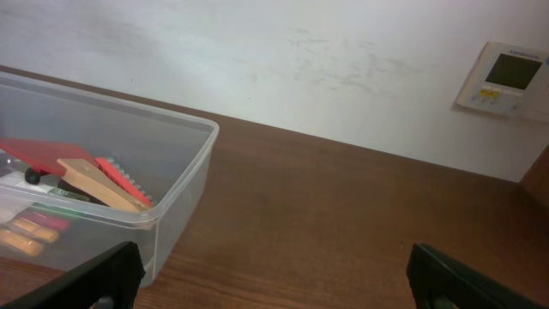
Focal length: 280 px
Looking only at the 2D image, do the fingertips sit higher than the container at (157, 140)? no
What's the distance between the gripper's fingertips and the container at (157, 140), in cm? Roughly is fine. 31 centimeters
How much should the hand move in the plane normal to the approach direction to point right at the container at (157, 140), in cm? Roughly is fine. 15 centimeters left / 6 centimeters down
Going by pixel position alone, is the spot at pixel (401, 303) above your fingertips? no
